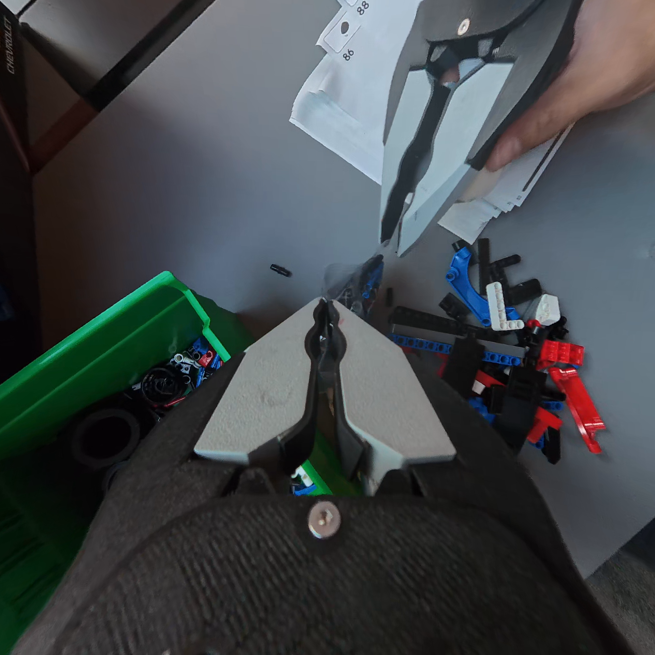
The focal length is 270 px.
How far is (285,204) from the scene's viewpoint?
9.39 inches

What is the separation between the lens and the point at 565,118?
0.146m

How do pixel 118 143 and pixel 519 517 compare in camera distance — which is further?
pixel 118 143

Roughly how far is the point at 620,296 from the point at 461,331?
14.3 centimetres

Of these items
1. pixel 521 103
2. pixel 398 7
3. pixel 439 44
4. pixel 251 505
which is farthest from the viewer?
pixel 398 7

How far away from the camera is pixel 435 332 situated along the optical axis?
0.218m

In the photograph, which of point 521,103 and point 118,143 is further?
point 118,143

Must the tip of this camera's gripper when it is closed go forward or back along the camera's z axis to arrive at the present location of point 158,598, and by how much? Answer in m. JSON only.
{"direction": "back", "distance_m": 0.111}

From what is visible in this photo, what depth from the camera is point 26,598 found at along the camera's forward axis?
0.555ft

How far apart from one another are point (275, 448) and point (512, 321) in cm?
22.4

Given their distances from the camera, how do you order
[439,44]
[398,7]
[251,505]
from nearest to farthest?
[251,505]
[439,44]
[398,7]

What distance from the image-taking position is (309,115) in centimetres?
23.6

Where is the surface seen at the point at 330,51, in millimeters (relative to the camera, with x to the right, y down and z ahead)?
(2, -232, 232)

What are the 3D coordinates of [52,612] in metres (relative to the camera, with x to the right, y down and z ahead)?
(-0.043, 0.044, 0.043)

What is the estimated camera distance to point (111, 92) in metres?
0.250

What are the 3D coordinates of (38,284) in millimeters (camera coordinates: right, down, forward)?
(-256, -39, 243)

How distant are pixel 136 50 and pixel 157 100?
52 millimetres

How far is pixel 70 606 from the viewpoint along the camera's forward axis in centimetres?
4.3

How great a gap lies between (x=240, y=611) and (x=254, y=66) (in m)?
0.336

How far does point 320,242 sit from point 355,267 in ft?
0.226

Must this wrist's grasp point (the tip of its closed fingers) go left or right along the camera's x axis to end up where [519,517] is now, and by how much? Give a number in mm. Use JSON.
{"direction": "right", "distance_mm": 38}

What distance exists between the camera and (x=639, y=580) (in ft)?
2.925

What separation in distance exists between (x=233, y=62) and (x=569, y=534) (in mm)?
496

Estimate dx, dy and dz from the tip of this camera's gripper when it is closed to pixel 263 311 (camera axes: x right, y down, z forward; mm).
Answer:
(-55, 1, 87)

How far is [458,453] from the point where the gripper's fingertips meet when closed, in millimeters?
103

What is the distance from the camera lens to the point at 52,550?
0.628 feet
